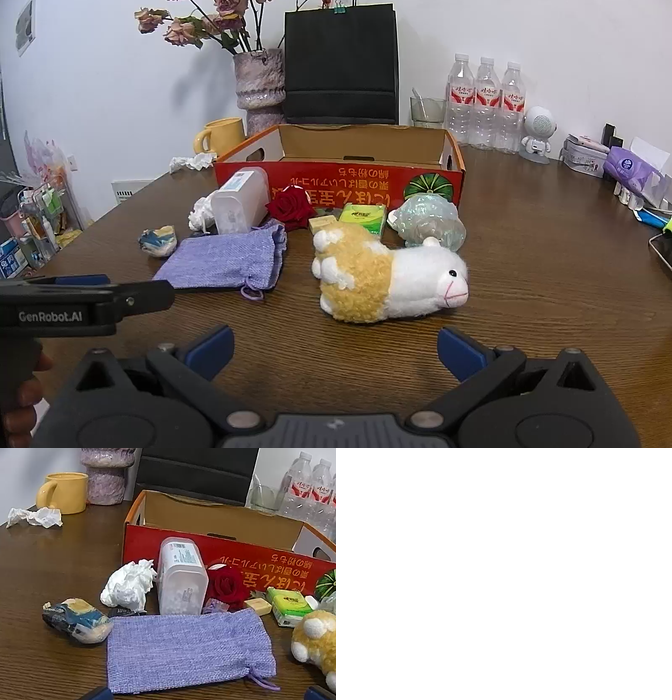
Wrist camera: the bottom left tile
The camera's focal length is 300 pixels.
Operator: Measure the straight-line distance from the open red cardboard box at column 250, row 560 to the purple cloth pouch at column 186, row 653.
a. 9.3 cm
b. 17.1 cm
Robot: b
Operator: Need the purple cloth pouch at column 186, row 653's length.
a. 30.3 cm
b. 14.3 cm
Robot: b
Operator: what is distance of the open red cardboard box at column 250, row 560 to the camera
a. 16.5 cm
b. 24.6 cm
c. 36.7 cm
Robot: c
